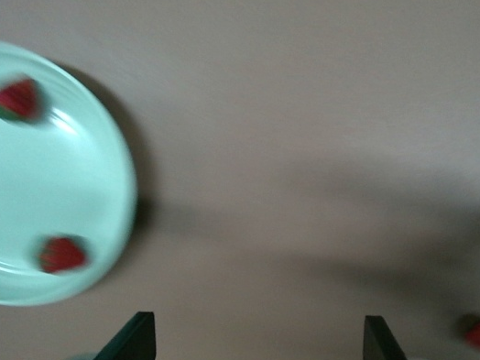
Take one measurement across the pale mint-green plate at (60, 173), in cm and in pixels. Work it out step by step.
Real size ≈ 17.7 cm
Opposite edges: (61, 70), (61, 299)
Size in pixels = 299 − 70 = 229 px
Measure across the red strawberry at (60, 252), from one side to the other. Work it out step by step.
Real size ≈ 2.7 cm
Opposite edges: (57, 237), (64, 269)
Size in pixels = √((64 − 57)² + (269 − 237)²) = 33 px
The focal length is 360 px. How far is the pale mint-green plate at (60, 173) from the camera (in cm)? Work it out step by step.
Distance from the camera = focal length × real size / size in pixels = 360 × 17.7 / 229 = 27.8 cm
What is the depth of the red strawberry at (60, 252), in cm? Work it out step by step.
Distance from the camera = focal length × real size / size in pixels = 360 × 2.7 / 33 = 29.5 cm
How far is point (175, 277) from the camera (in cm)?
30.9
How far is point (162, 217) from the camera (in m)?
0.299
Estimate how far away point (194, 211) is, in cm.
29.9
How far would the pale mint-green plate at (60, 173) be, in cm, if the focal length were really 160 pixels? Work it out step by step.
Distance from the camera = focal length × real size / size in pixels = 160 × 17.7 / 229 = 12.4 cm
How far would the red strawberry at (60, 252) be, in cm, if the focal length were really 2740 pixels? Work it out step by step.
Distance from the camera = focal length × real size / size in pixels = 2740 × 2.7 / 33 = 224.2 cm
